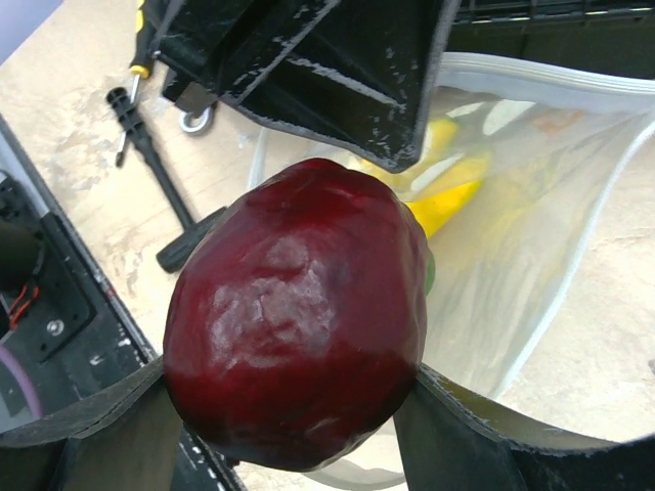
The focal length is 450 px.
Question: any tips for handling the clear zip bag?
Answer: Grip lightly, avoid snagging the plastic

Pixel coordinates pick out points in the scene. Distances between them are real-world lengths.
Question: How far apart, point to point, are the point at (x=583, y=316) and the point at (x=237, y=315)?
Answer: ~10.9 inches

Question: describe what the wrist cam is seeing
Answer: A gripper is holding a shiny round object above a light mottled surface, with a clear zip bag and some hand tools nearby.

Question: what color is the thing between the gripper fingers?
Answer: Dark red

Question: Please determine how far apart the dark red toy fruit at (x=301, y=307) and the point at (x=72, y=352) are.
Answer: ~14.3 inches

Question: Give me the direct distance from the point at (x=306, y=345) to the point at (x=427, y=47).
Answer: ~3.4 inches

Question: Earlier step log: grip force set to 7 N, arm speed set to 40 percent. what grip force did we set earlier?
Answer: The grip force was set to 7 N.

Question: Does the point at (x=427, y=47) lie farther from the camera than the point at (x=23, y=306)?
Answer: no

